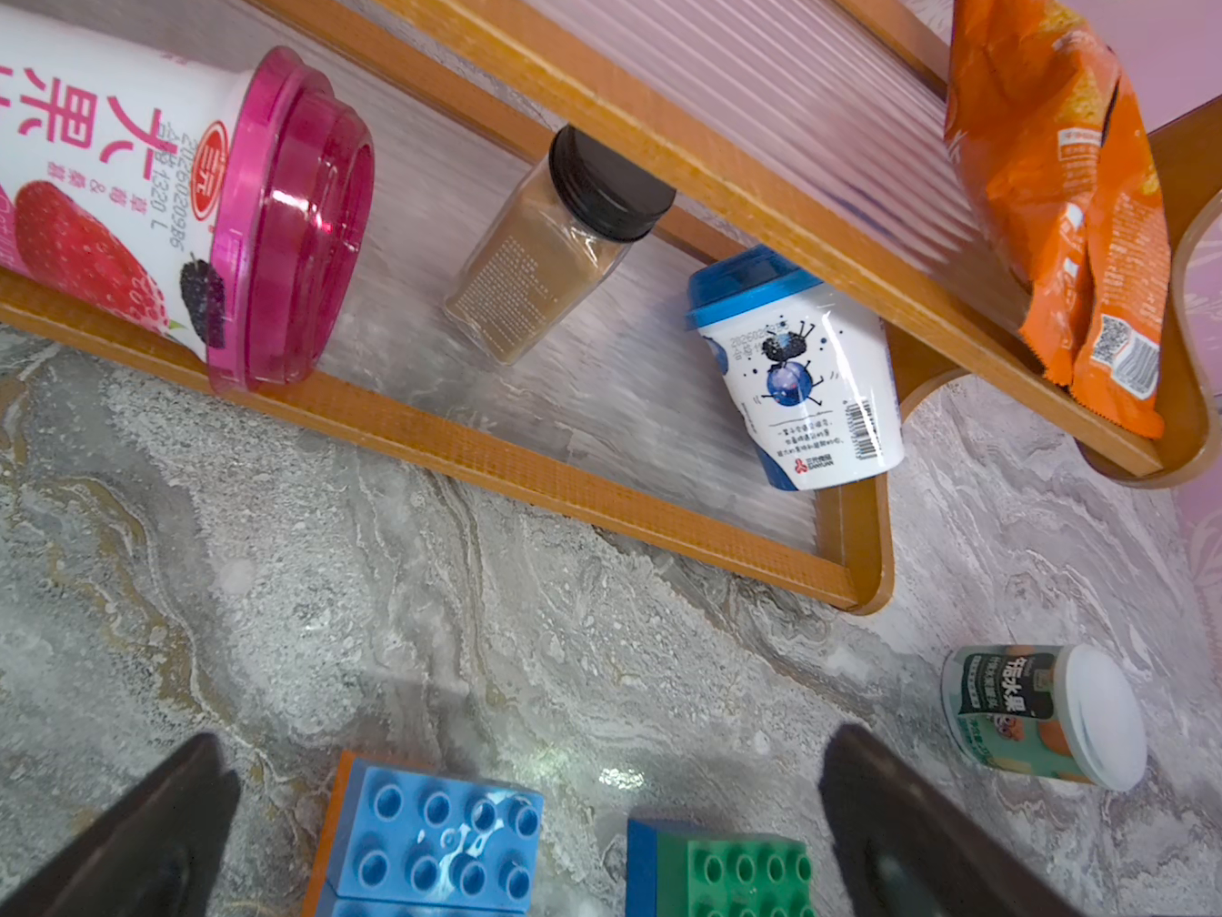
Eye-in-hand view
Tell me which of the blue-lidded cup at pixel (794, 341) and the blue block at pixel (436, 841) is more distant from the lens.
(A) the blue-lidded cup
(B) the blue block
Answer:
A
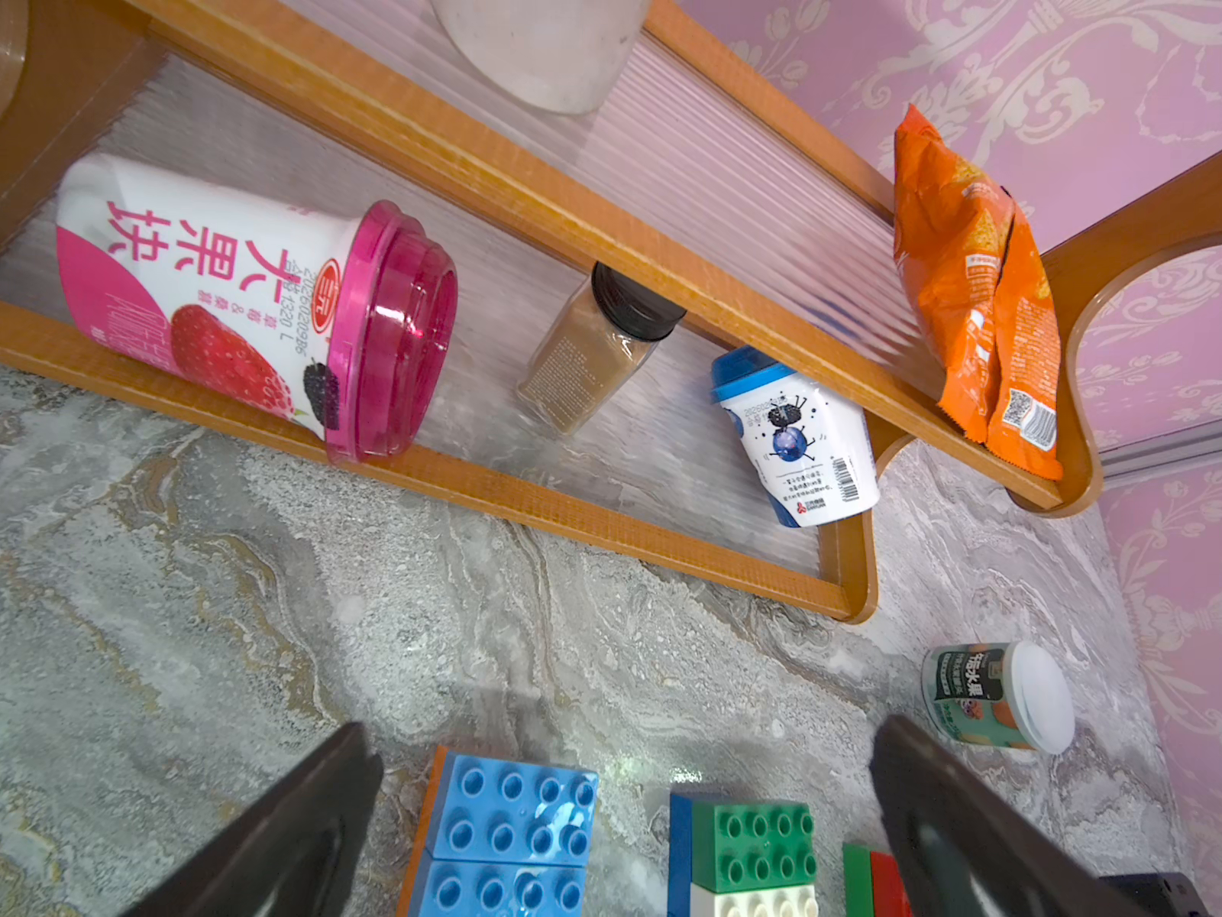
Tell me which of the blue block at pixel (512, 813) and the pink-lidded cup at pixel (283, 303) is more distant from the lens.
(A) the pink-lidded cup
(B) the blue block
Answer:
B
